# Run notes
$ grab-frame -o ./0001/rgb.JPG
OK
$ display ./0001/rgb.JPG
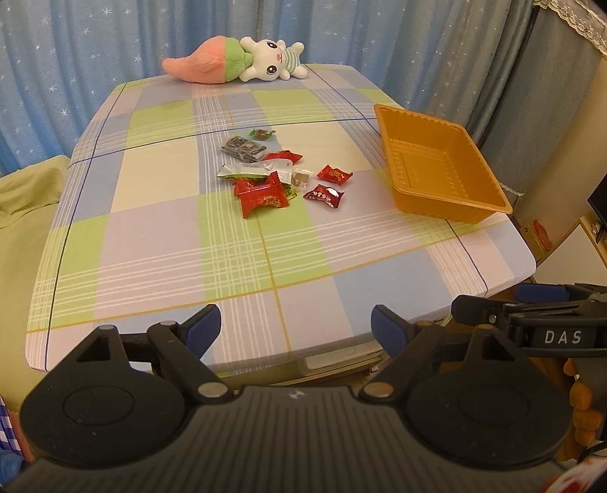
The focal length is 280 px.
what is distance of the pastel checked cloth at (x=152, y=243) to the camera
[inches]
approximately 13.4 in
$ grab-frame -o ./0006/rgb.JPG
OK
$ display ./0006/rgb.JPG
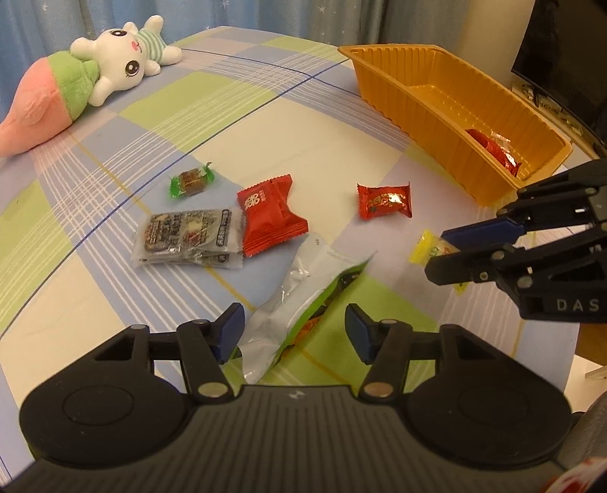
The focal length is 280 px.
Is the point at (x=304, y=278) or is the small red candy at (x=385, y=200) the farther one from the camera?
the small red candy at (x=385, y=200)
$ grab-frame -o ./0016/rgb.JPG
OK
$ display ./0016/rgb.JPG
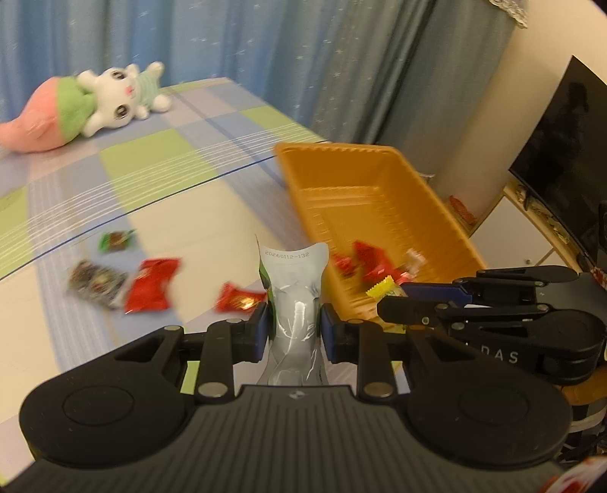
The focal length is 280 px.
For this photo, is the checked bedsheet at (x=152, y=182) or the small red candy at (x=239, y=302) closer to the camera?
the small red candy
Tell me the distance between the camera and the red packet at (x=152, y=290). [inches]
approximately 9.6 in
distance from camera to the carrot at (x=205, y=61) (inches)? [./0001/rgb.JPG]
approximately 22.3 in
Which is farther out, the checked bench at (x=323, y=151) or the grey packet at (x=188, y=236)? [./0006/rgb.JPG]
the checked bench
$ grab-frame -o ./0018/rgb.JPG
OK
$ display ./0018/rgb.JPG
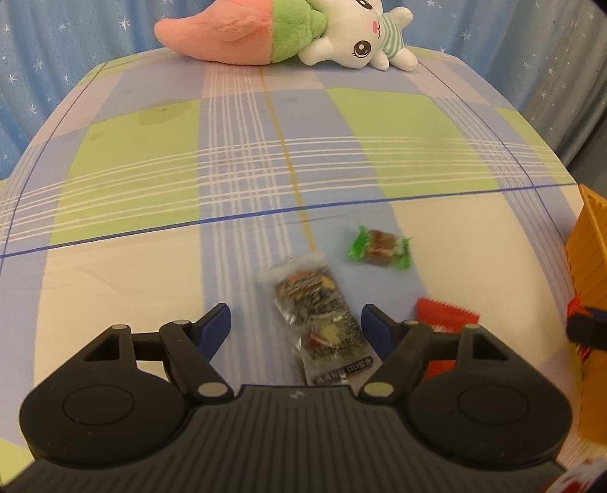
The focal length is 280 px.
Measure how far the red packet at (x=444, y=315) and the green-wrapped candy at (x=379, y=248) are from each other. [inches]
approximately 2.4 in
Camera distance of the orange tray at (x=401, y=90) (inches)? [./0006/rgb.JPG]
approximately 9.2 in
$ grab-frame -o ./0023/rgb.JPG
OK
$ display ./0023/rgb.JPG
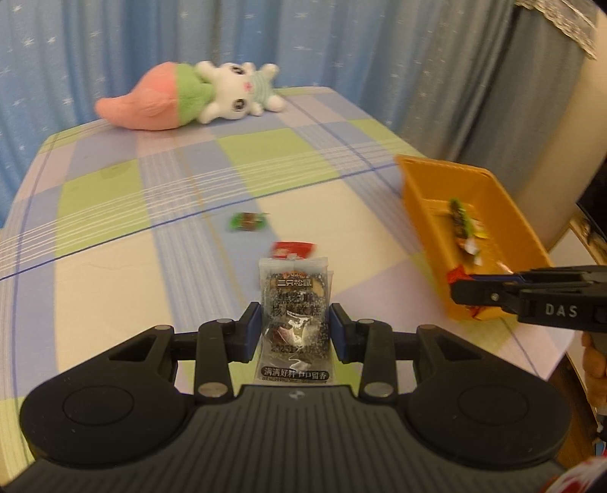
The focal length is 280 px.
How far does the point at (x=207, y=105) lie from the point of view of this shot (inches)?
approximately 19.0 in
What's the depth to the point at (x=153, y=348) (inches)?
approximately 3.1 in
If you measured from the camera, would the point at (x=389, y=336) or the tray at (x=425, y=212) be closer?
the point at (x=389, y=336)
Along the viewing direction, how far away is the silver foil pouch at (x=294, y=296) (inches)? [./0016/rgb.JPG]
approximately 6.0 in
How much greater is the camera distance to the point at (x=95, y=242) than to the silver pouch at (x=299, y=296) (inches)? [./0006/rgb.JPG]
approximately 2.0 in
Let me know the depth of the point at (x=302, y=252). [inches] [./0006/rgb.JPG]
approximately 6.8 in
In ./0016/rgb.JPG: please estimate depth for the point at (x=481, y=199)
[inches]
approximately 53.6 in
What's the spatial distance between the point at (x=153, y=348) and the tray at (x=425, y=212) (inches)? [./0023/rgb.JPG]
approximately 12.5 in
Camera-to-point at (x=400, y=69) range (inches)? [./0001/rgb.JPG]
approximately 38.0 in
